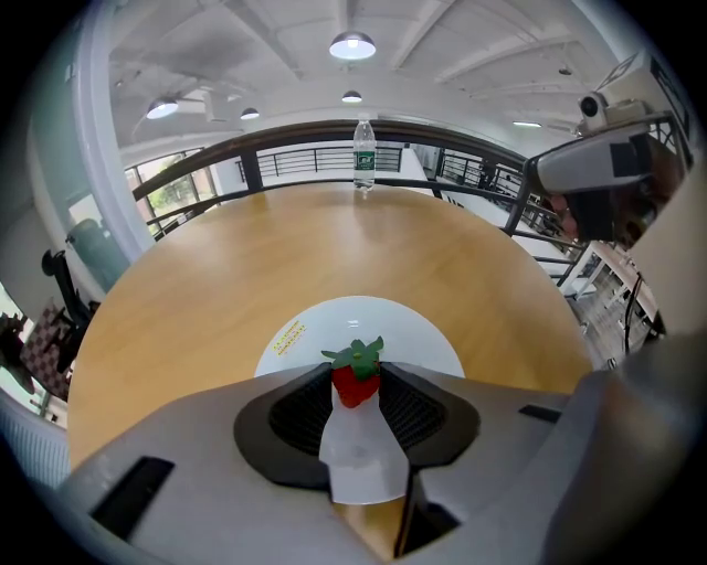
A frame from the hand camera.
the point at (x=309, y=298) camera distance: 17.0 centimeters
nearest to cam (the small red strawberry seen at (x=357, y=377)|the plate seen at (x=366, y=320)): The small red strawberry
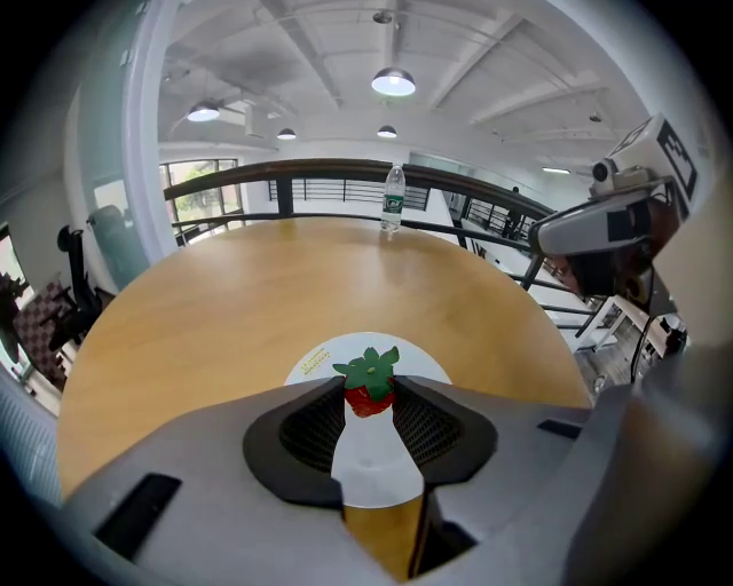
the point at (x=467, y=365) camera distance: 17.0 centimeters
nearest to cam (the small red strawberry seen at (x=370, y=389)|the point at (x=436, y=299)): The small red strawberry seen at (x=370, y=389)
